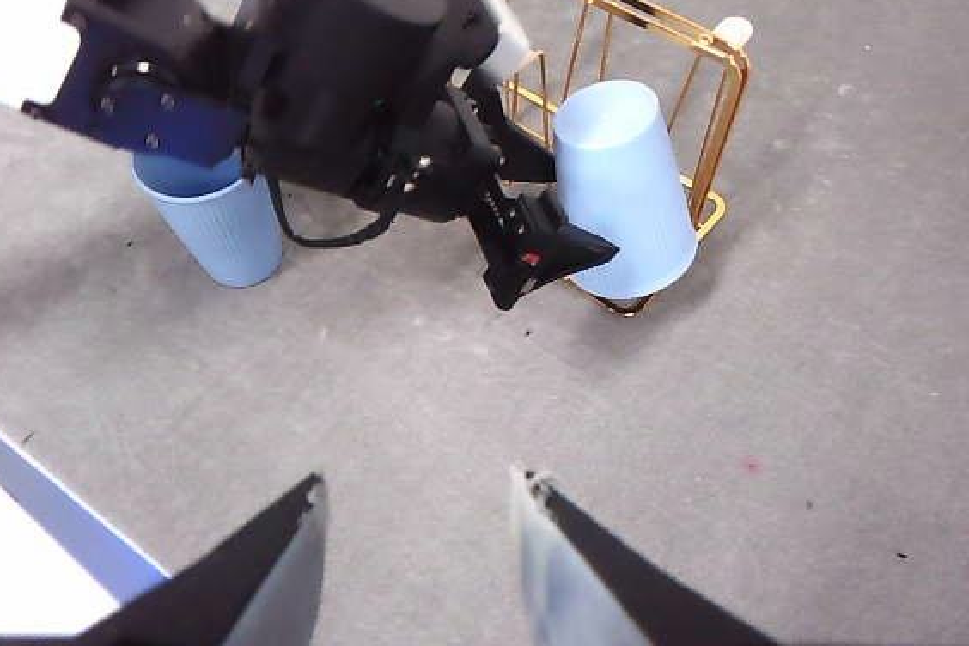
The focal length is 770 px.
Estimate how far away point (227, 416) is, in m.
0.498
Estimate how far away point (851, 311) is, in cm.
50.9
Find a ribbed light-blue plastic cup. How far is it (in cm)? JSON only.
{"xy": [619, 189], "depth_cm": 41.1}
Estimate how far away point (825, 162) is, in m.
0.571
